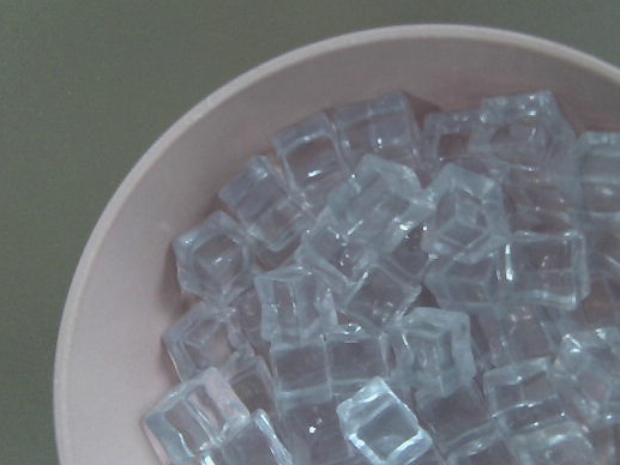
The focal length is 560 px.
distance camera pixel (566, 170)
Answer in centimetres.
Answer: Depth: 16.1 cm.
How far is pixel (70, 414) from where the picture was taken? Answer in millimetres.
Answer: I'd say 157 mm.
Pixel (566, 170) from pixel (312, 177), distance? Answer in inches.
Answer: My estimate is 3.1 in.
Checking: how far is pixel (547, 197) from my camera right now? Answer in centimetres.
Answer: Looks like 16.9 cm.
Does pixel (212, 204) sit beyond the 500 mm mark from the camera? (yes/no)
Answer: no
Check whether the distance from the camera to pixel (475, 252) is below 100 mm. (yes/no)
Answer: no
